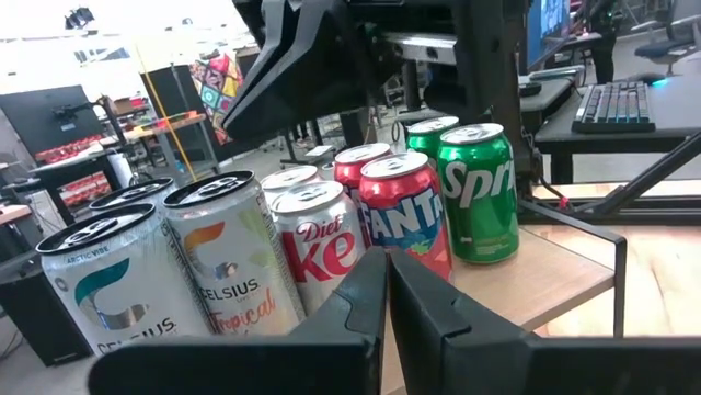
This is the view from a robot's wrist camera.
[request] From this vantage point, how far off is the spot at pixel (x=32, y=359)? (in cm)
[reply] 202.5 cm, roughly.
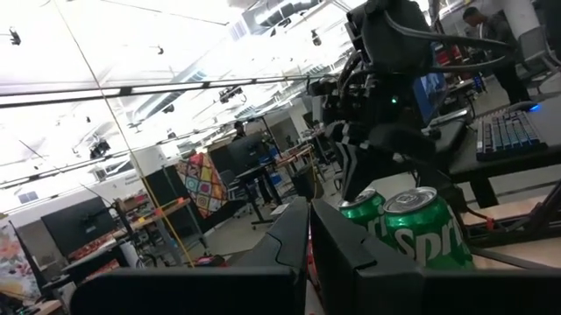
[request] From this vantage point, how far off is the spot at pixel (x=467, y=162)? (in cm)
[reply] 86.3 cm, roughly.
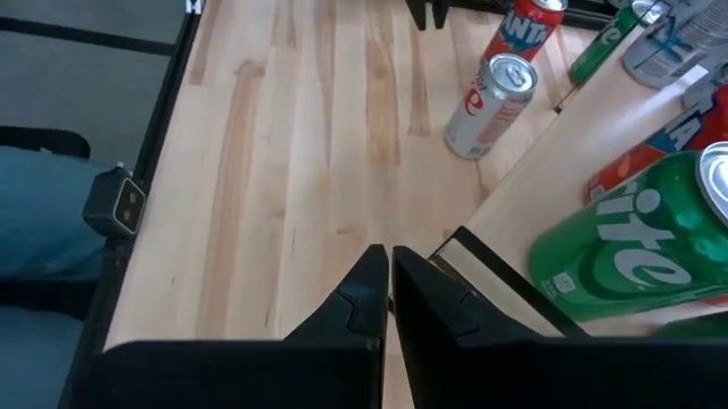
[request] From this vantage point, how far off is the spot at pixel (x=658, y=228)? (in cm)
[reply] 16.1 cm, roughly.
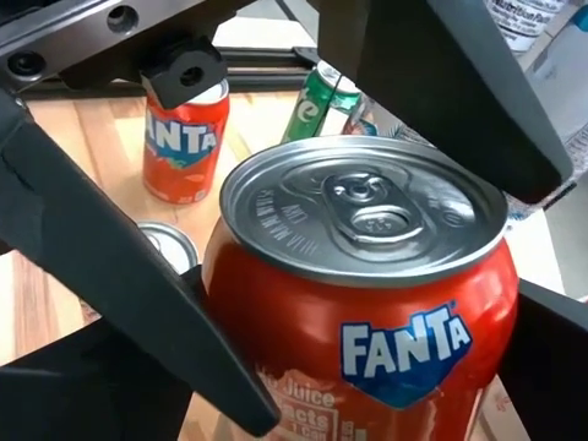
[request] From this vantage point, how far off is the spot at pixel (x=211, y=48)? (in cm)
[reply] 11.2 cm, roughly.
